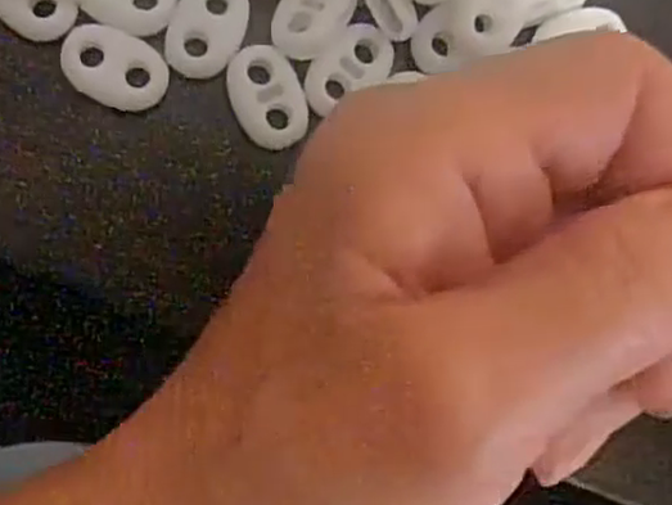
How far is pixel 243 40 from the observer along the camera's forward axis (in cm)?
18.4

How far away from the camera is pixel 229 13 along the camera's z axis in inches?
7.09

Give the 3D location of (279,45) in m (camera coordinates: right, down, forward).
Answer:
(-0.012, -0.044, 0.182)

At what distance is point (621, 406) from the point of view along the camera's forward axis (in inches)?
5.84

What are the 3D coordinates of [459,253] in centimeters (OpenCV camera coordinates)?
(1.8, 0.0, 12.4)

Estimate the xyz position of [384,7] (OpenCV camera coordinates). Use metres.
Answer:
(0.010, -0.052, 0.180)

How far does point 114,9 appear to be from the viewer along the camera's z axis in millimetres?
175

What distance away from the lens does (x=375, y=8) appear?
7.12 inches

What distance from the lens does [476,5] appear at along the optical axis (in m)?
0.181

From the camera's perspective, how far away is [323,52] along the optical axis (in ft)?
0.599

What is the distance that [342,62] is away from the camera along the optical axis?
0.605ft

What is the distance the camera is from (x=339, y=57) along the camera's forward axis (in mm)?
184

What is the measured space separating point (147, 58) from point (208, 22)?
15 millimetres
